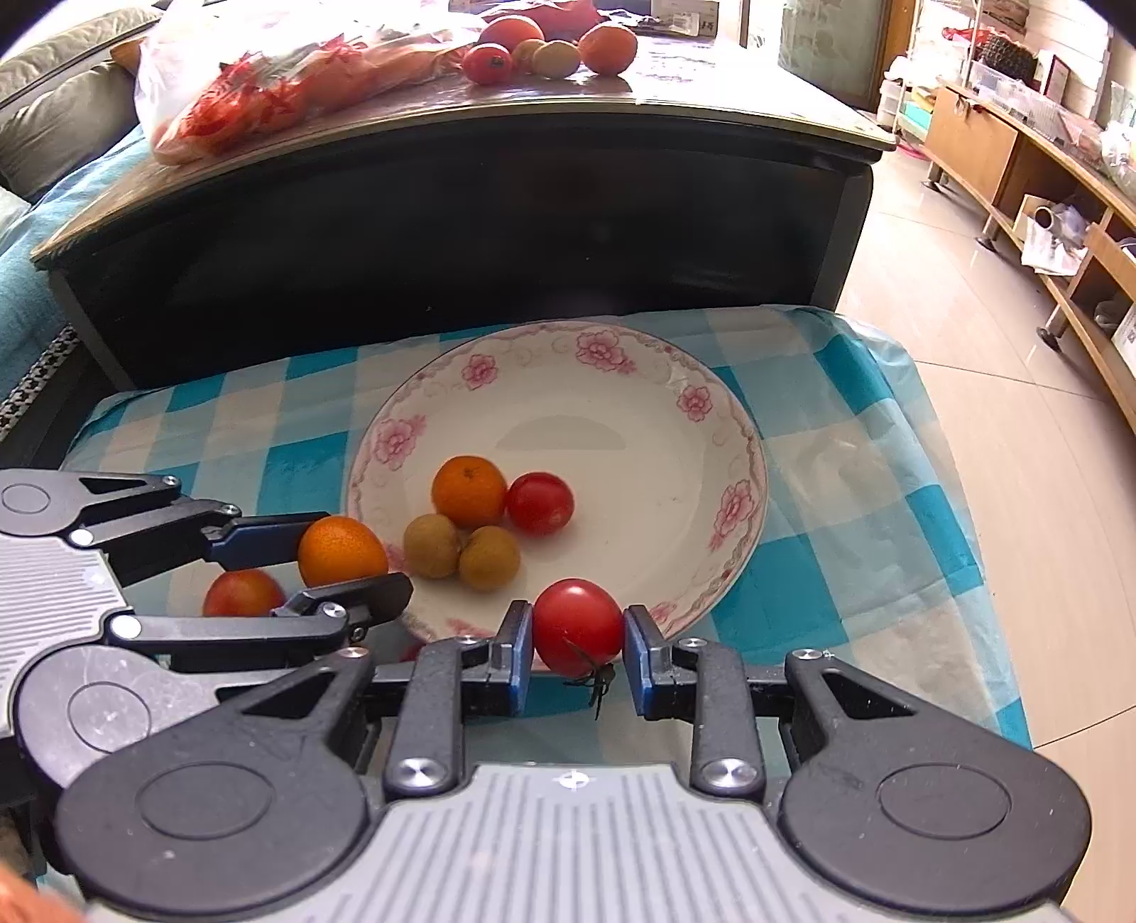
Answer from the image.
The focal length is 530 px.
If the two were slid sideways, each keeping its distance from the camera, until they overlapped in the picture, which of the small yellow-brown fruit seen at [490, 556] or the red tomato seen at [577, 623] would be on top?
Answer:
the red tomato
In a top-to-bottom list of what's in the photo, would the red fruit seen at [487, 65] be placed after the small yellow-brown fruit seen at [490, 556]?
Answer:
no
